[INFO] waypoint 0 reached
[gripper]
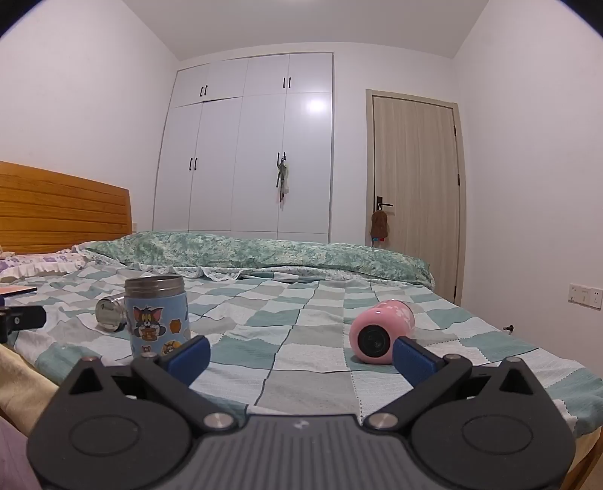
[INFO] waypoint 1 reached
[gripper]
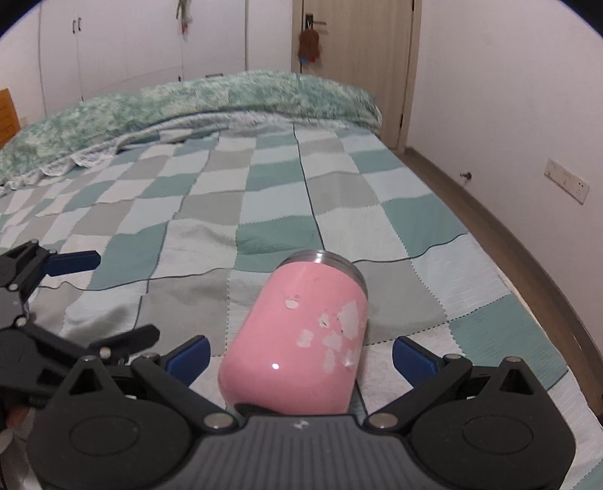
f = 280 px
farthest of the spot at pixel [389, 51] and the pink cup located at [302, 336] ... The spot at pixel [389, 51]
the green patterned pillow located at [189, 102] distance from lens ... 2.2 feet
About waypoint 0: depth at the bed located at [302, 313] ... 2.1 feet
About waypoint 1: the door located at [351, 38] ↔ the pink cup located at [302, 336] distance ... 6.9 feet
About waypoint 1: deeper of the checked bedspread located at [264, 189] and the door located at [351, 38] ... The door
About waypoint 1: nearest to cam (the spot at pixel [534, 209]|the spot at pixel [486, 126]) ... The spot at pixel [534, 209]
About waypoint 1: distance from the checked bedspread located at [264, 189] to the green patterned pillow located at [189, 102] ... 1.7 feet
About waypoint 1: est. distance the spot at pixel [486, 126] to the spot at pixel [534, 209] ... 1.8 feet
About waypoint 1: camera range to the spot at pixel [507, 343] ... 0.6 feet
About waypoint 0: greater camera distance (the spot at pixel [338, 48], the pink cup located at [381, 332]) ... The spot at pixel [338, 48]
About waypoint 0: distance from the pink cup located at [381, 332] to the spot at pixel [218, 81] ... 9.8 feet
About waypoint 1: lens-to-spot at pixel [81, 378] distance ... 0.2 feet
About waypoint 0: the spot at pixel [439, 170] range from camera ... 7.2 feet
